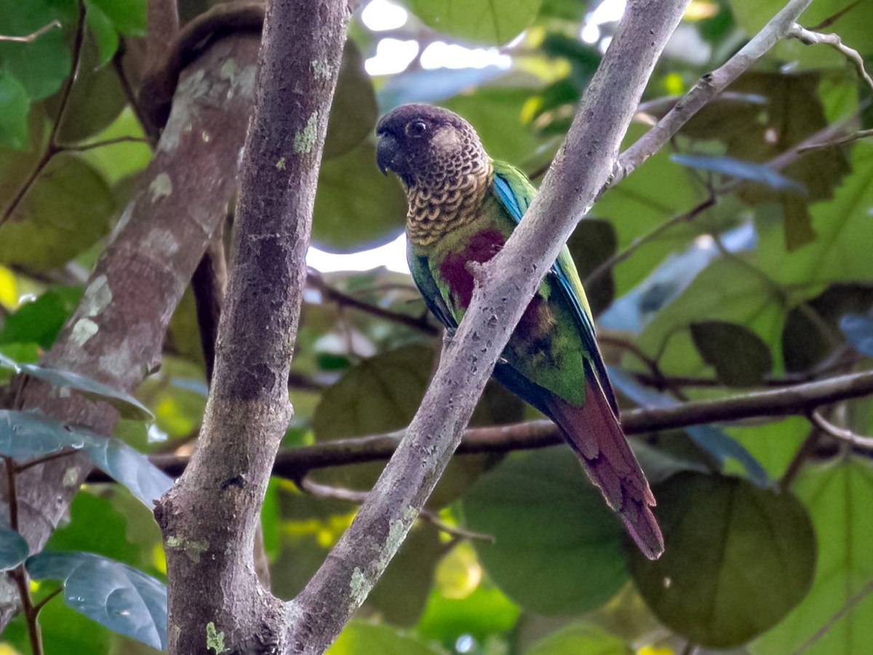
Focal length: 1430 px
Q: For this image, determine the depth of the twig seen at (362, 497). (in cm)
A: 61.6 cm
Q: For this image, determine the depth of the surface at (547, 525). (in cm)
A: 67.7 cm
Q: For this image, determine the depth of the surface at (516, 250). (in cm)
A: 45.7 cm
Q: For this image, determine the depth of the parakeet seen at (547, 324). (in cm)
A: 58.4 cm
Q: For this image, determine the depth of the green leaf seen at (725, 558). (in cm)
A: 64.2 cm
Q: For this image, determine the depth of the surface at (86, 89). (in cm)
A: 68.6 cm
